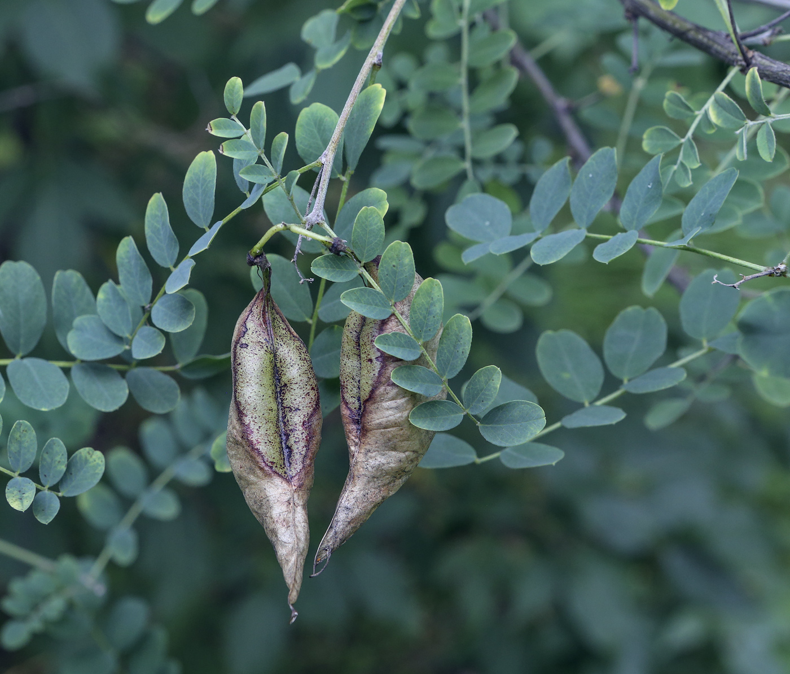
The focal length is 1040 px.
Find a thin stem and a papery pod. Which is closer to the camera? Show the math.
Thin stem: pixel (600, 403), depth ≈ 23.1 cm
Papery pod: pixel (275, 426), depth ≈ 18.7 cm
Compare the depths: 18.7 < 23.1
Closer to the camera: papery pod
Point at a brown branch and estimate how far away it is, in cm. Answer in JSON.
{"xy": [548, 95], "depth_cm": 28.7}
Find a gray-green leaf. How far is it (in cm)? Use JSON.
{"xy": [363, 122], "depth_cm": 19.7}
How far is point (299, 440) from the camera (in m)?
0.188
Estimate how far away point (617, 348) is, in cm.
23.8
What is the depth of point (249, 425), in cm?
18.6
